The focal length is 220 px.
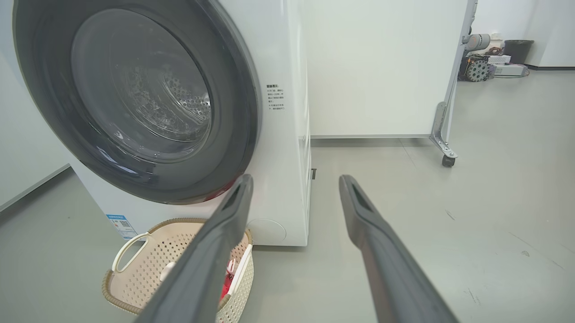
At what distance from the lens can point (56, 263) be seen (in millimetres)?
669

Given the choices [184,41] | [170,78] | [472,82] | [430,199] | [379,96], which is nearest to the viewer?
[184,41]

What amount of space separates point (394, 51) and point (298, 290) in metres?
0.948

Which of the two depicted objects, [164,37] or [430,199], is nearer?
[164,37]

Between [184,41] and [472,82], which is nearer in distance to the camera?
[184,41]

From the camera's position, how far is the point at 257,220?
0.573 meters

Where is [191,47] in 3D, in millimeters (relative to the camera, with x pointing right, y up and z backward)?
(-152, 207, -340)

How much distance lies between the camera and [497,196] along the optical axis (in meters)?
0.734

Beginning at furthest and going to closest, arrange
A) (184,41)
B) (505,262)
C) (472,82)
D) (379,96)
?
1. (472,82)
2. (379,96)
3. (505,262)
4. (184,41)

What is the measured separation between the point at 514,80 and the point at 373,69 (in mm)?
2176

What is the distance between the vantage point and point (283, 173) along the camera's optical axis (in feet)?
1.585

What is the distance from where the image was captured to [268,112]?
0.411 meters

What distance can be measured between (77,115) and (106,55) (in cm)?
15.3

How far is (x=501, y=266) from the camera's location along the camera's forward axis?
529 millimetres

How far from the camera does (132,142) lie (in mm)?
511

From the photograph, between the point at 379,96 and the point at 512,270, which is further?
the point at 379,96

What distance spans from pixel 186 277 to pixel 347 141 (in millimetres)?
1239

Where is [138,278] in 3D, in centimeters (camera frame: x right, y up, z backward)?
(-35.7, -24.1, -51.1)

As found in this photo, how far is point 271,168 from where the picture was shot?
479 mm

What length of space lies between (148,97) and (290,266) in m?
0.543

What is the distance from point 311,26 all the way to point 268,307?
0.995 metres

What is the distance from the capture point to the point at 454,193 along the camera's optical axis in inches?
30.55

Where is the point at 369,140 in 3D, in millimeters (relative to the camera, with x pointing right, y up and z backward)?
(451, 208, -1197)
